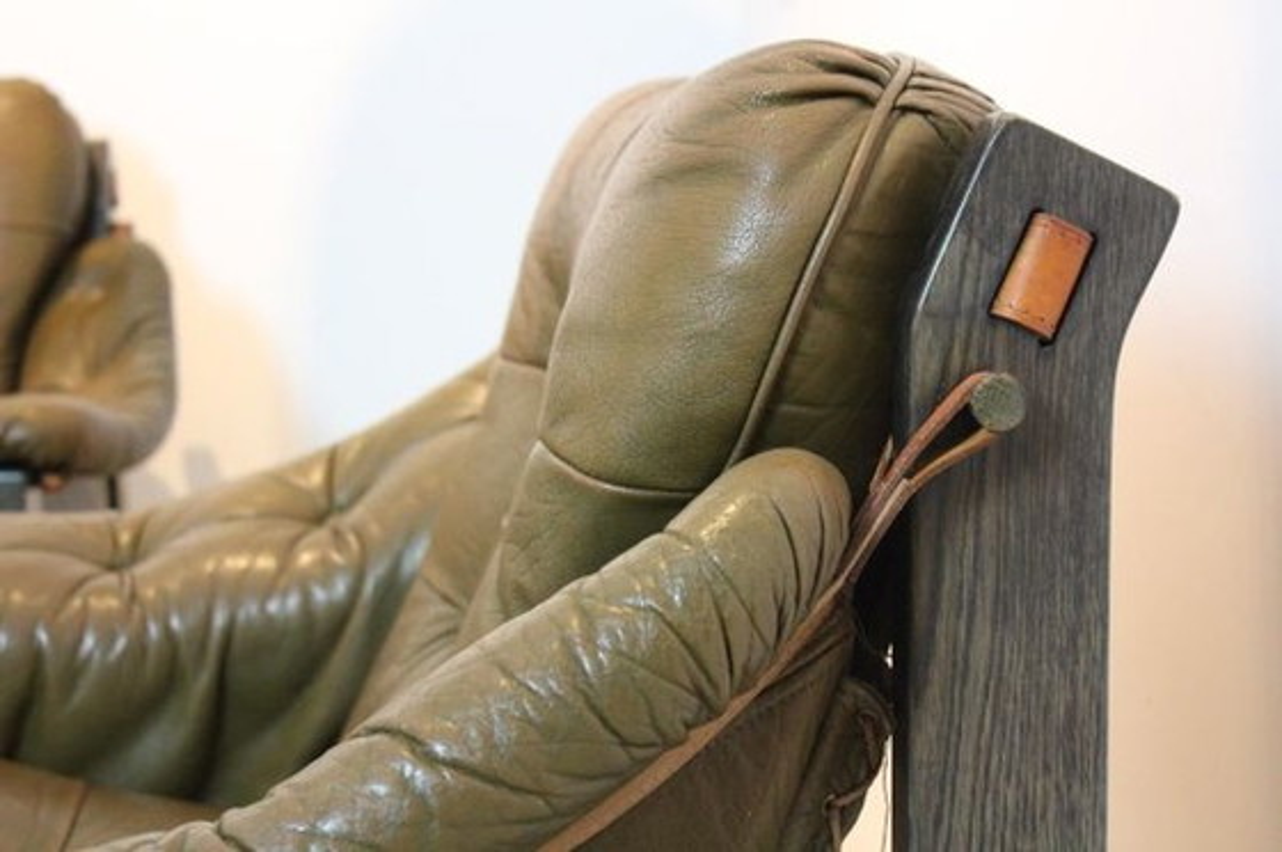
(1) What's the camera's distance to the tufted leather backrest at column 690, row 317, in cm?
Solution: 113.5
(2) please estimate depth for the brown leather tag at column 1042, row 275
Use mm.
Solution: 1081
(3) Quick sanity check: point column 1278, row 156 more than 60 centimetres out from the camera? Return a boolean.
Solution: true
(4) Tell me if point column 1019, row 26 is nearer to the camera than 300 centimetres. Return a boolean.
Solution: true
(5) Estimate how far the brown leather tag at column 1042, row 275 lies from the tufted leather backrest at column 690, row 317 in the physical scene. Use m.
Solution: 0.190
